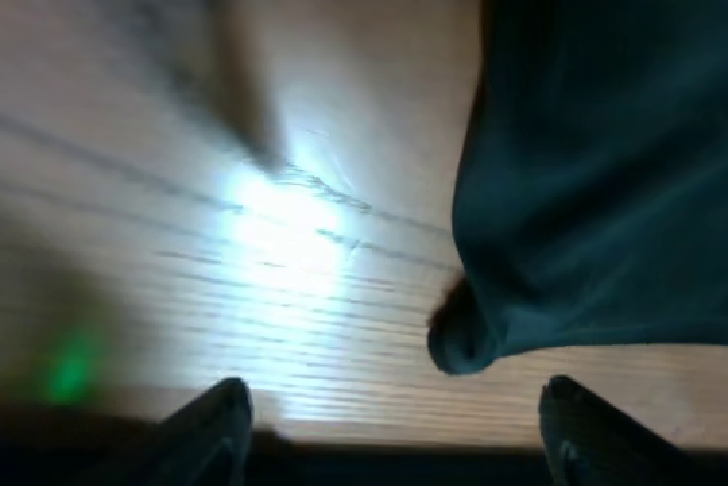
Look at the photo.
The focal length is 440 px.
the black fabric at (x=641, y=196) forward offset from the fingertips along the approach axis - 6.7 cm
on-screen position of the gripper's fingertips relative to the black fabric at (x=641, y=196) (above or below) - below
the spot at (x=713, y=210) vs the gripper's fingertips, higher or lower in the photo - higher
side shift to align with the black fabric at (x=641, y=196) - 8.2 cm right
